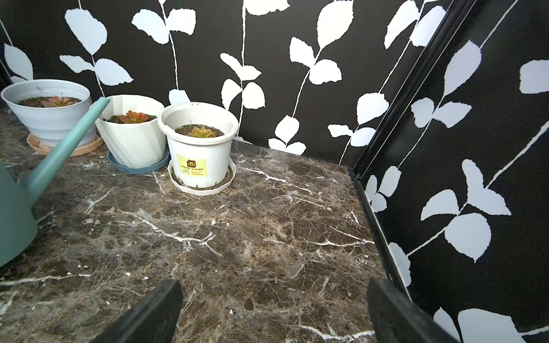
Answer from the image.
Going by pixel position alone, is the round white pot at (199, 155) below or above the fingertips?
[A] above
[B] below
[A] above

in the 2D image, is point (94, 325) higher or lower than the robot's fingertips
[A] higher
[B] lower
[B] lower

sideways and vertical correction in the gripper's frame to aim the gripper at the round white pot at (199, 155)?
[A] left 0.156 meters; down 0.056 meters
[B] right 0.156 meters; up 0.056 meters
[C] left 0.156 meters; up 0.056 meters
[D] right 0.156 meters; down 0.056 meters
[A] left 0.156 meters; down 0.056 meters

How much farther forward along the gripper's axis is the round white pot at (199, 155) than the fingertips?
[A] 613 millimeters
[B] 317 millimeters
[B] 317 millimeters

